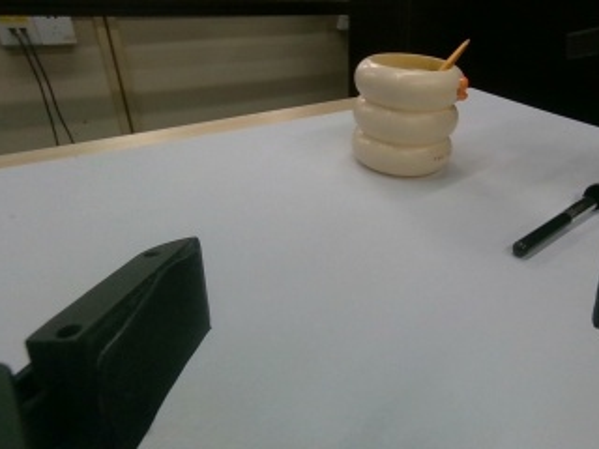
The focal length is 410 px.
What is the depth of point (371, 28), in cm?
145.6
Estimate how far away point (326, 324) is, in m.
0.229
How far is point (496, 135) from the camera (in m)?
0.512
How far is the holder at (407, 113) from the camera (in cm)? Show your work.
Real size ≈ 9.4 cm
Edge pixels: (354, 109), (455, 109)
Size in the image = 455 − 354 = 101 px
Distance from the camera = focal length × real size / size in the image = 410 × 9.4 / 101 = 38.2 cm
